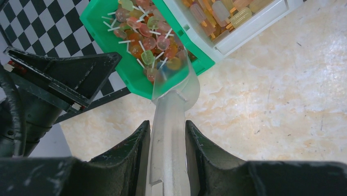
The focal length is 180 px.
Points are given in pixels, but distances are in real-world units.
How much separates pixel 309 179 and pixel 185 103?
0.154 metres

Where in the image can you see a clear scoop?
(176, 90)

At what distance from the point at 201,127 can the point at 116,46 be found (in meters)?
0.207

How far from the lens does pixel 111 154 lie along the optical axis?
0.255 ft

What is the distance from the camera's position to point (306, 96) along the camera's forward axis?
25.5cm

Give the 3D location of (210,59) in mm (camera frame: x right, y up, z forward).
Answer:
(52, 57, 252)

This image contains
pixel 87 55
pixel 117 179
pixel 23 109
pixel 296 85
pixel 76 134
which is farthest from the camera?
pixel 76 134

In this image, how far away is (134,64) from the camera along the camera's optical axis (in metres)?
0.299

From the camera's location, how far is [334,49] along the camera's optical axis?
0.747 feet

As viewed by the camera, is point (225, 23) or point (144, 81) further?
point (144, 81)

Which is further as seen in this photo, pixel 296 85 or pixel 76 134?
pixel 76 134

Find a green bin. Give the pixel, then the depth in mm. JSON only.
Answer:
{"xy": [123, 77], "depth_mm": 273}

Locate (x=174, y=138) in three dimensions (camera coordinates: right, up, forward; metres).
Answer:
(0.001, -0.031, 0.138)

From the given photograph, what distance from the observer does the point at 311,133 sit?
0.873 feet

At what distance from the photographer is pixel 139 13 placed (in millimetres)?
269

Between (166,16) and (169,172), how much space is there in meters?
0.183

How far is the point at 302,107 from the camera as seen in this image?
261mm

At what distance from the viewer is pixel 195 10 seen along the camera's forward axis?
9.80 inches

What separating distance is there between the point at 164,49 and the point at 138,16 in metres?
0.063
